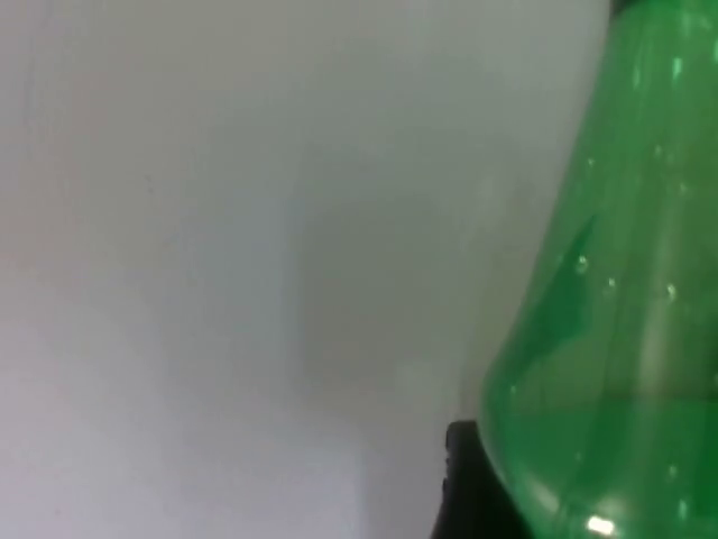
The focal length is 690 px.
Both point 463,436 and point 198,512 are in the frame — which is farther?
point 198,512

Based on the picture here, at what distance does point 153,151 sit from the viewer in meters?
0.111

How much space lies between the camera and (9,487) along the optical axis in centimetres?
12.3

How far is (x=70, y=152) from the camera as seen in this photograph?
0.110m

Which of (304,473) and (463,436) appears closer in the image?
(463,436)

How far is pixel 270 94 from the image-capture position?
0.111 meters

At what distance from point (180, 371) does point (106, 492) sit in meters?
0.027

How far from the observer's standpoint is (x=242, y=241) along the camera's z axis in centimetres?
11.7

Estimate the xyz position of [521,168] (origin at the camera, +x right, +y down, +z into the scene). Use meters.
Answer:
(0.026, -0.019, 0.115)

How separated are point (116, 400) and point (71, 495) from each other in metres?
0.020

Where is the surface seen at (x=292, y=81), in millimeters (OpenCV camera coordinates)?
(-11, -32, 111)

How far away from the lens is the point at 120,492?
12.6 cm

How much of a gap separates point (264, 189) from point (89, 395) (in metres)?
0.047

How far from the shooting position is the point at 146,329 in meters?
0.119

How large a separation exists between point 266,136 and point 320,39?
17 millimetres

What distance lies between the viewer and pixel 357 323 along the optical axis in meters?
0.120

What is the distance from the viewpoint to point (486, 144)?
0.371 ft

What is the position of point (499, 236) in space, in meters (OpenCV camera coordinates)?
(0.023, -0.008, 0.118)

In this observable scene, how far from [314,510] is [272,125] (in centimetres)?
7.2
